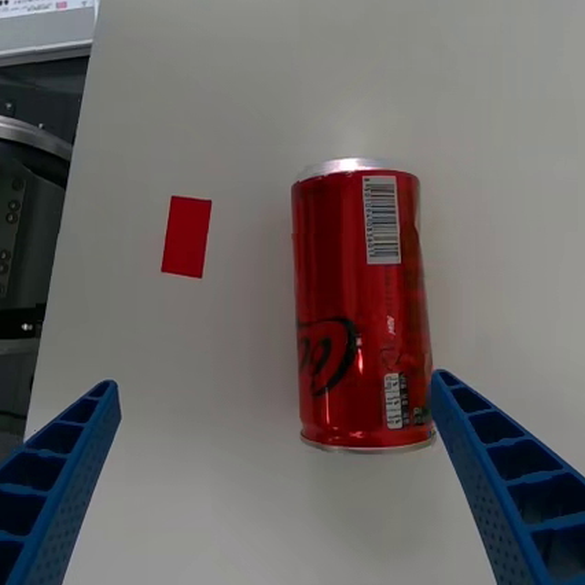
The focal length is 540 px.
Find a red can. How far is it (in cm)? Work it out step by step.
Pixel: (360, 298)
Edge pixels: (355, 158), (368, 450)
Span in the image = √((368 - 355)² + (450 - 158)²) = 292 px
Physical span ≈ 10.3 cm
Distance = focal length · physical span / span in the image = 540 · 10.3 / 292 = 19.0 cm
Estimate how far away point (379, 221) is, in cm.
19.3
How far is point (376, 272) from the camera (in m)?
0.191
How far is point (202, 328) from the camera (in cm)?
24.1
